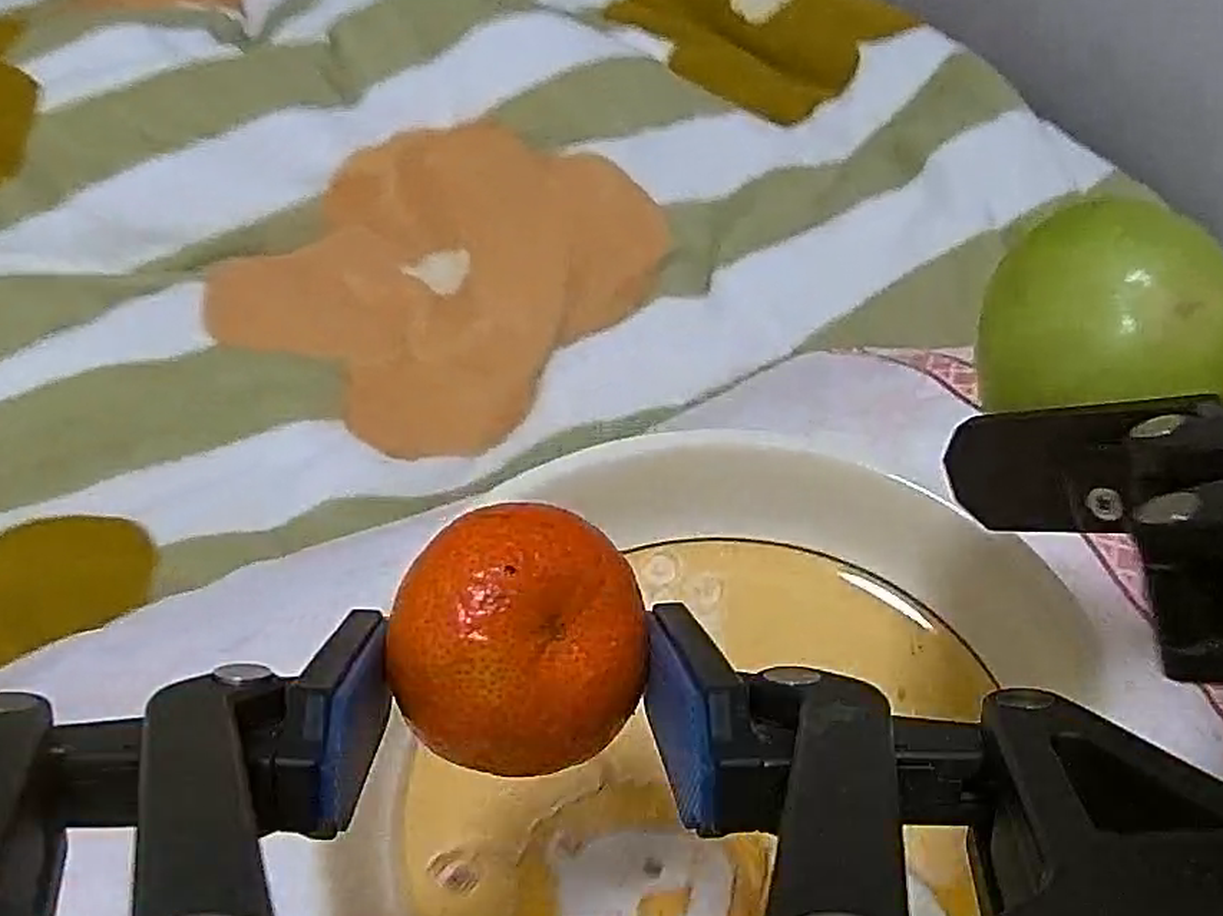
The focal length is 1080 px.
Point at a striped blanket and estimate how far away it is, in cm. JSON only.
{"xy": [192, 241], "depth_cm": 67.4}
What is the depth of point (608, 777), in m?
0.26
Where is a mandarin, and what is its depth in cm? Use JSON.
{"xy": [519, 648], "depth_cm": 13.5}
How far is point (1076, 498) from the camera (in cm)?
13.0
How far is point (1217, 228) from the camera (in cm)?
80.4
